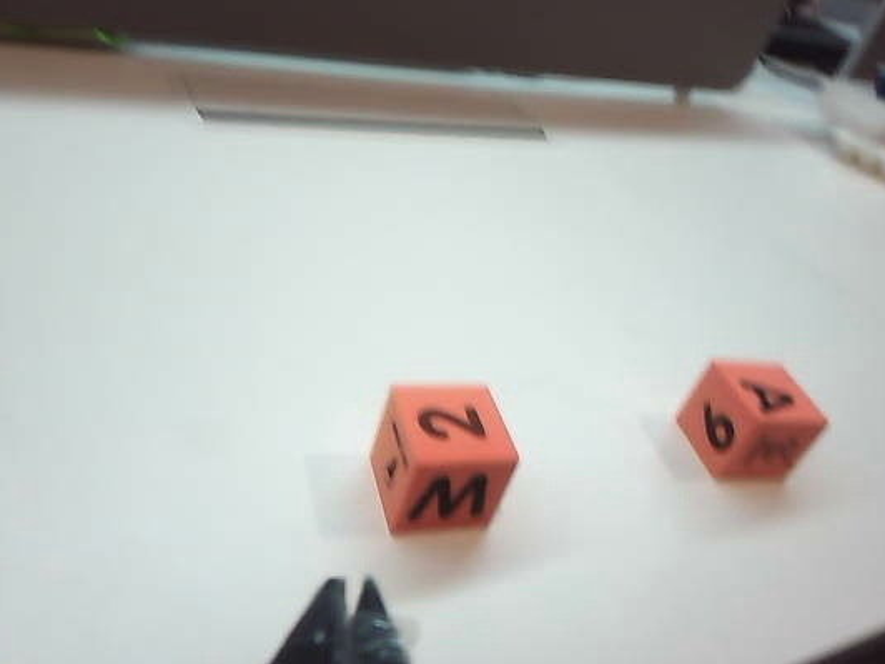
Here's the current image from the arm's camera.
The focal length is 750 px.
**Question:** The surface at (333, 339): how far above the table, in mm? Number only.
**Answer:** 0

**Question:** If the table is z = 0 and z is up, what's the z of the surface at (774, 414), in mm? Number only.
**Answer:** 51

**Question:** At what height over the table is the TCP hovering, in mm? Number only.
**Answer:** 202

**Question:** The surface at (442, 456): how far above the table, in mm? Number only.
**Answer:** 51

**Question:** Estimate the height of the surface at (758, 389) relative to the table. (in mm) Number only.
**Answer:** 50

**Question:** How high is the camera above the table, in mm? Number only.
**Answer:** 287

